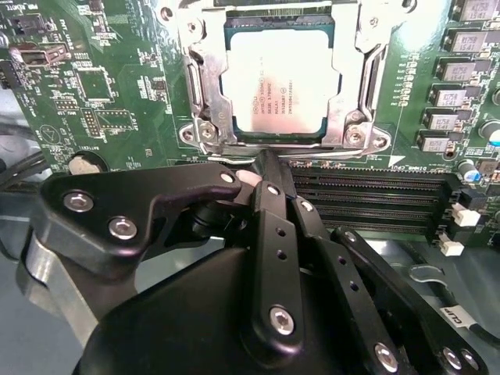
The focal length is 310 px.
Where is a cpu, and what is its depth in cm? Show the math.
Position in the image: (277, 78)
Endpoints: (222, 82), (337, 82)
Apparent span = 337 - 222 = 115 px
Actual span ~ 4.9 cm
Depth = focal length * actual span / apparent span = 310 * 4.9 / 115 = 13.2 cm
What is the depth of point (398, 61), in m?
0.12
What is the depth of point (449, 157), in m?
0.14
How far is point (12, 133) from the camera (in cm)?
20.2
